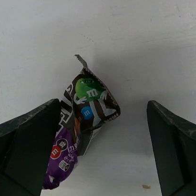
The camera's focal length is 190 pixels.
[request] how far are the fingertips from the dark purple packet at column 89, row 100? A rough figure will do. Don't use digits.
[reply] Eighteen millimetres.
